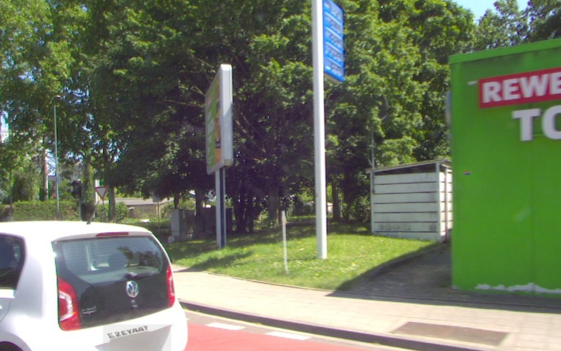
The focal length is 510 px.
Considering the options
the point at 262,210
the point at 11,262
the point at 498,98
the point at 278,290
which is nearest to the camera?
the point at 11,262

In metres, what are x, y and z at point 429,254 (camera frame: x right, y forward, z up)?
(3.88, 13.67, -2.03)

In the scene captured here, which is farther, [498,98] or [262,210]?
[262,210]

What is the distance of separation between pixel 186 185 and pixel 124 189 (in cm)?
298

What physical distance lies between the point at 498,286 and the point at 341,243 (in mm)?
6524

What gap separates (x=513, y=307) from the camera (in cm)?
763

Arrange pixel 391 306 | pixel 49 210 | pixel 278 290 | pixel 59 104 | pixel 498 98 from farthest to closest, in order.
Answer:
pixel 49 210 > pixel 59 104 > pixel 278 290 > pixel 498 98 > pixel 391 306

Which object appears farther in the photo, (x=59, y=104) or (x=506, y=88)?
(x=59, y=104)

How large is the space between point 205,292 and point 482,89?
577cm

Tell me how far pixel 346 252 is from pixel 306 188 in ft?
50.0

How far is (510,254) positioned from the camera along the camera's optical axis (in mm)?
8300

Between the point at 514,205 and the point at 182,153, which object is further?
the point at 182,153

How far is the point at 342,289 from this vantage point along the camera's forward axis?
9140mm

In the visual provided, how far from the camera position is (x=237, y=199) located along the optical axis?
2721 cm

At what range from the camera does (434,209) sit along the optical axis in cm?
1608

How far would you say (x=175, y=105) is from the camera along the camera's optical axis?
826 inches

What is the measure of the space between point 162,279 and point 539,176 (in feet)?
21.3

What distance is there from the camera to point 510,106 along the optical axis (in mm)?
8325

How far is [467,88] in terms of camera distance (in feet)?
28.5

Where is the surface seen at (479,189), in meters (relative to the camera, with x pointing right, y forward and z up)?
(3.21, 8.56, -0.23)

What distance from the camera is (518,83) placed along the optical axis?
27.1ft

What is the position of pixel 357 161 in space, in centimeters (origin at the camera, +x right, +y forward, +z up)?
(331, 2273, 56)

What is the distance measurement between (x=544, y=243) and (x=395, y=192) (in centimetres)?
859
